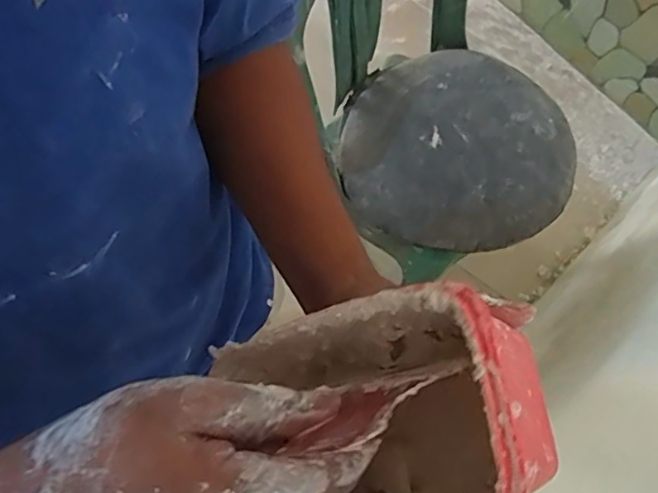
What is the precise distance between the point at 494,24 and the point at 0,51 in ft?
5.68

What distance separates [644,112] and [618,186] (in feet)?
0.77

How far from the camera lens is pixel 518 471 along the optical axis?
19.8 centimetres

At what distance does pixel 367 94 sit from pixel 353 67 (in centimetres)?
6.0

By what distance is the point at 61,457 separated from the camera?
208mm

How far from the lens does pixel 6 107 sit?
7.69 inches

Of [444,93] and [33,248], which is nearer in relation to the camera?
[33,248]

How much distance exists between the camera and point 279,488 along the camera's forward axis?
19.5 cm

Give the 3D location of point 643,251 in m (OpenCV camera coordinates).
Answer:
(0.595, 0.010, 1.041)

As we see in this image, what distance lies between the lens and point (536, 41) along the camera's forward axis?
1.69m

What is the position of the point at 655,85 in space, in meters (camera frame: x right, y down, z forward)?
(0.893, -0.441, 1.505)

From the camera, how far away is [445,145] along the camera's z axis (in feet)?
3.08

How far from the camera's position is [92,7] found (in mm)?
204

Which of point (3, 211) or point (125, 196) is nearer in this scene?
point (3, 211)

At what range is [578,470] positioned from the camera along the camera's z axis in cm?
58.9

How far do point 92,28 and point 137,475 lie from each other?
0.519 ft

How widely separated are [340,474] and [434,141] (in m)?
0.80

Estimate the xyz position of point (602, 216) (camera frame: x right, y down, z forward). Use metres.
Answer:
(0.764, -0.085, 1.545)

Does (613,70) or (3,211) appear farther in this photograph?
(613,70)

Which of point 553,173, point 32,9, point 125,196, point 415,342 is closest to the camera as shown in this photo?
point 32,9

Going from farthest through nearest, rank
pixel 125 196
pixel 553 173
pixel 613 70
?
pixel 613 70
pixel 553 173
pixel 125 196

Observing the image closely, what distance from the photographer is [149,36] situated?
231 millimetres

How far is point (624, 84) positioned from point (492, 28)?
418mm
